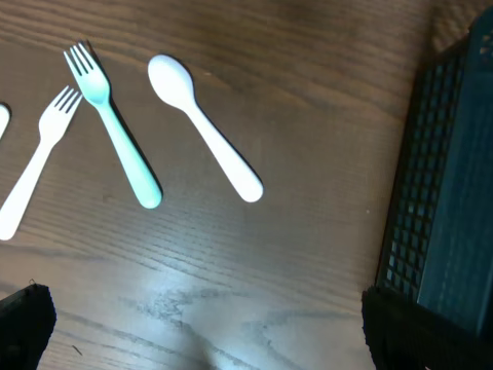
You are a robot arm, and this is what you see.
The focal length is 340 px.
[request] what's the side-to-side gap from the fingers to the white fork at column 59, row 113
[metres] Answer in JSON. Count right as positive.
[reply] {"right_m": -0.135}
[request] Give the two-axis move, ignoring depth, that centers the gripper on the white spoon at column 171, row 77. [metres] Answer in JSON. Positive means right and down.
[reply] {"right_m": -0.030, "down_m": -0.027}
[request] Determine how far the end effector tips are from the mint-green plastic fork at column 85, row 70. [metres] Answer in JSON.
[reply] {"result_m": 0.274}
